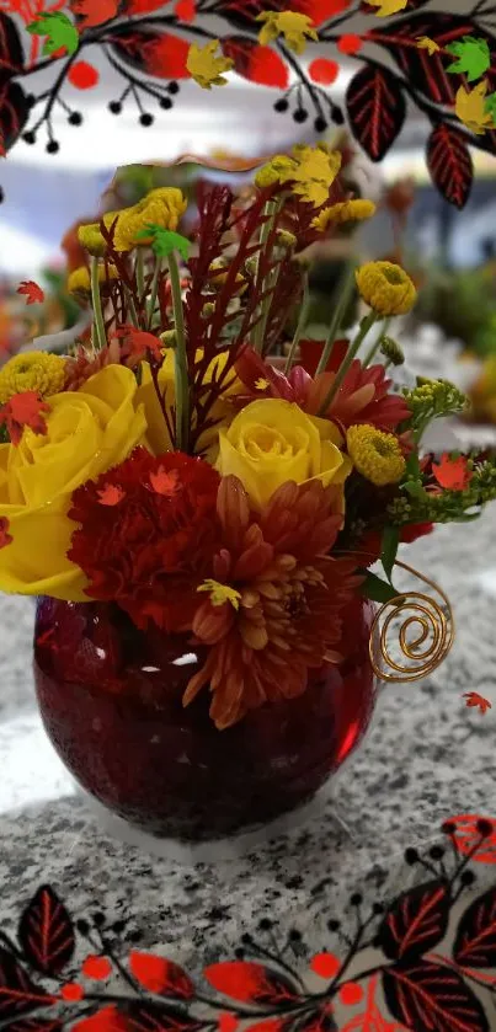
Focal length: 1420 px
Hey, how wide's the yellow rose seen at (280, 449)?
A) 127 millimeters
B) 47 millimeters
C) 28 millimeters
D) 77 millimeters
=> B) 47 millimeters
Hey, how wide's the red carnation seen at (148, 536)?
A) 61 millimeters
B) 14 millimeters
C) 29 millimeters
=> A) 61 millimeters
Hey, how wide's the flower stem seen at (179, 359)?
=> 5 millimeters
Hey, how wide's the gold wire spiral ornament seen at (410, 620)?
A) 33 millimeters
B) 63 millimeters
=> A) 33 millimeters
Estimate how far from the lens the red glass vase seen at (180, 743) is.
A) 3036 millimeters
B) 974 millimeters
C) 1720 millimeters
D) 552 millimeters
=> D) 552 millimeters
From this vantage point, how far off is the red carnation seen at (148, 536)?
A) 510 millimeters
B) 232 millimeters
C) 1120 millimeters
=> A) 510 millimeters
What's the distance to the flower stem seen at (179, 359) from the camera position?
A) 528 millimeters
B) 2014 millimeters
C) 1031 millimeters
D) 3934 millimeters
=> A) 528 millimeters
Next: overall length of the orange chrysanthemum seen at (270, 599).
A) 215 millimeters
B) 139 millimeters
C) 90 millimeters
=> C) 90 millimeters
